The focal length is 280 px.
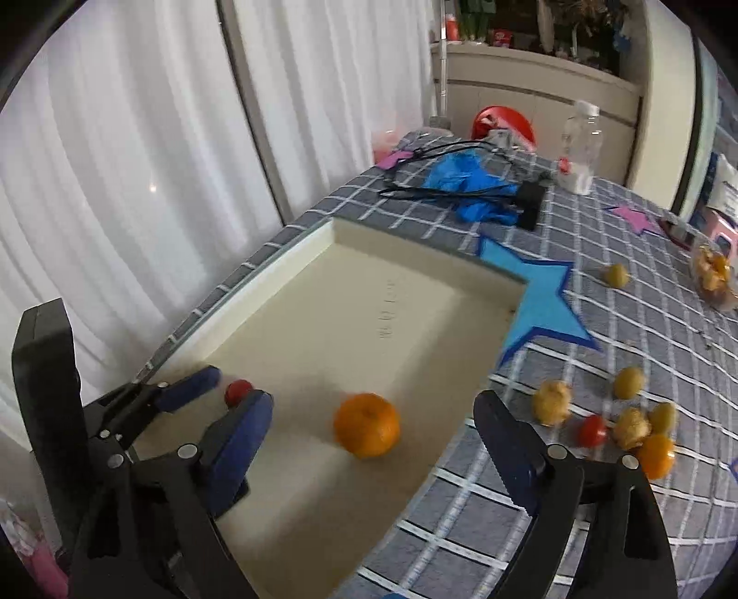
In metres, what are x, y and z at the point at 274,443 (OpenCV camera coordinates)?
(-0.066, 0.087, 0.171)

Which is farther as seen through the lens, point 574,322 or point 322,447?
point 574,322

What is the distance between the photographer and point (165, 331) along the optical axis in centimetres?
53.2

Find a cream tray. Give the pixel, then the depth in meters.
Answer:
[406,258], 0.260 meters

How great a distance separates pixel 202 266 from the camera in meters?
0.56

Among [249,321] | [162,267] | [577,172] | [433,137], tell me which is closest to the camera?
[249,321]

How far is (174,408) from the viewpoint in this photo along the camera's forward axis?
0.509ft

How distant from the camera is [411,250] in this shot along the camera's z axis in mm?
252

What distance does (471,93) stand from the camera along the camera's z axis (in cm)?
107.7

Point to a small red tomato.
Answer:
(238,392)

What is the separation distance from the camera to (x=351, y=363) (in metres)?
0.21

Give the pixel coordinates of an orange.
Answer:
(367, 425)

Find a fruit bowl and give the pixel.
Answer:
(714,277)

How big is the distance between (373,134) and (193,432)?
121.0 centimetres

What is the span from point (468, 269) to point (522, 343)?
75 millimetres

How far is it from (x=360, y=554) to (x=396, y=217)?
13.11 inches

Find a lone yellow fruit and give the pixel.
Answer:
(617, 275)

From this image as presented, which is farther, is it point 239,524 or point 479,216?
point 479,216

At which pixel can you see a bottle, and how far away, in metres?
(579, 152), 0.302 metres

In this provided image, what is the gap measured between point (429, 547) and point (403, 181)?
1.414 ft

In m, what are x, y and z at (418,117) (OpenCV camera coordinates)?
(0.251, -1.064, 1.253)

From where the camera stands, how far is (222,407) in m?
0.19

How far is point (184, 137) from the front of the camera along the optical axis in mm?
389
